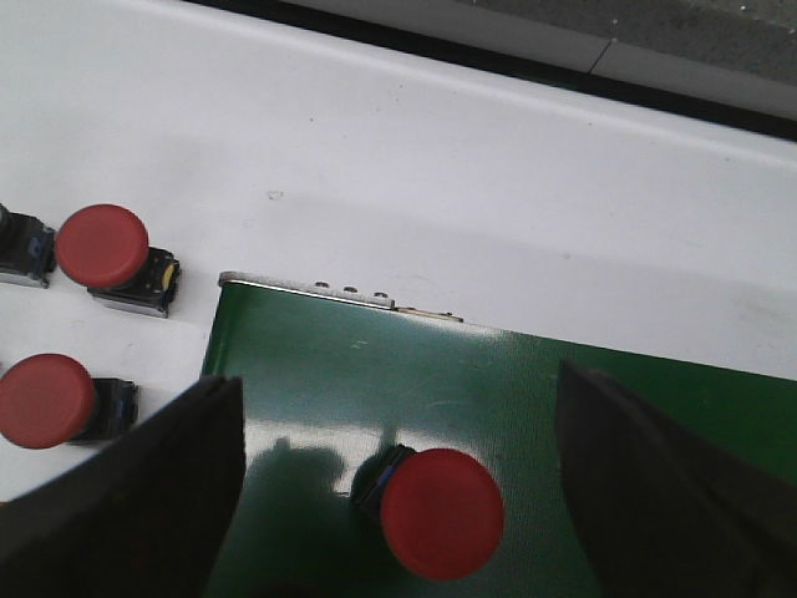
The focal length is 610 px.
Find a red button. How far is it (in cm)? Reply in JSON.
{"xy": [440, 511], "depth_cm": 17.4}
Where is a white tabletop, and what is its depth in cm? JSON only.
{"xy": [437, 162], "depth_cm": 38.1}
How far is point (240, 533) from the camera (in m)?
0.24
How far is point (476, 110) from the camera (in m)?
0.40
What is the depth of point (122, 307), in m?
0.32
